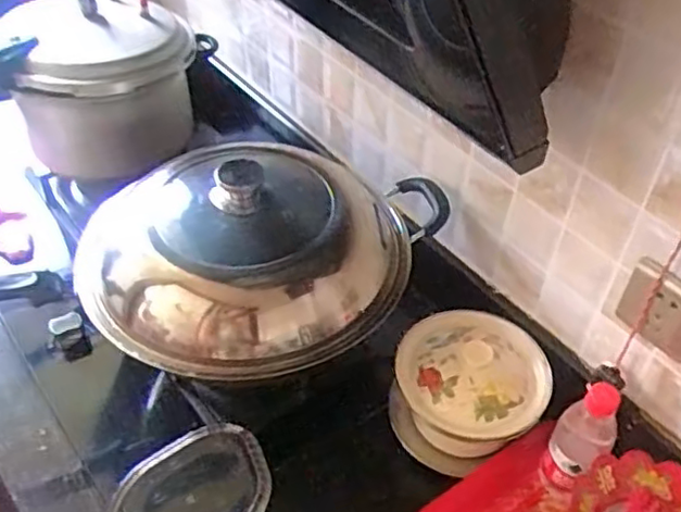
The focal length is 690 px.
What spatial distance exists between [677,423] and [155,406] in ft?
2.446

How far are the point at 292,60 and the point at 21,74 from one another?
375mm

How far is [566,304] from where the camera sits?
0.784 m

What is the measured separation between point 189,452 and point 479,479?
0.357 metres

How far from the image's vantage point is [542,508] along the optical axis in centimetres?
77.0

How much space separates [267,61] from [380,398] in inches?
22.52

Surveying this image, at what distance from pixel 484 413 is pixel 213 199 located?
0.378 metres

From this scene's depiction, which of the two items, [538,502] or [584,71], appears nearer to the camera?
[584,71]

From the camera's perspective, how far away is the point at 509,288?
860 mm

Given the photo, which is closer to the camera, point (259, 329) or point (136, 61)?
point (259, 329)

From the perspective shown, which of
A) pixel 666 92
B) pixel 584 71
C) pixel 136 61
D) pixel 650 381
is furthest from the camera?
pixel 136 61

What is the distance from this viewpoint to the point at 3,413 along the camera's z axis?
0.861 meters

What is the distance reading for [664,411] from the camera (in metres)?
0.723

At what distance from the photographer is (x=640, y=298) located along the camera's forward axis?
67.5 cm

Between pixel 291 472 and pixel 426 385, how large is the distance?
0.199 metres

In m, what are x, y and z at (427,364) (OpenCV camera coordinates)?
(0.103, 0.129, 0.800)

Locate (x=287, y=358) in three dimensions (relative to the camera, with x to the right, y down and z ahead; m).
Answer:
(-0.053, 0.105, 0.706)

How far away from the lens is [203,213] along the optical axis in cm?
75.1

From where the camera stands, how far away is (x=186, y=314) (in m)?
0.750

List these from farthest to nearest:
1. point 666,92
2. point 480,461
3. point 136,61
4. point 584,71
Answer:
point 136,61 > point 480,461 > point 584,71 > point 666,92

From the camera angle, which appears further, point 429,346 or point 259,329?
point 429,346

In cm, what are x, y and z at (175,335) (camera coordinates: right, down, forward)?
(-17.8, 8.8, 77.0)

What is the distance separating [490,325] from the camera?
0.833 meters
